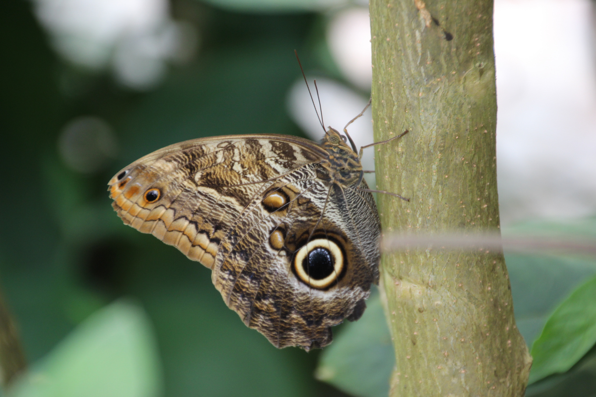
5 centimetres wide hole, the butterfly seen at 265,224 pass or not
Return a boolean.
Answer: False
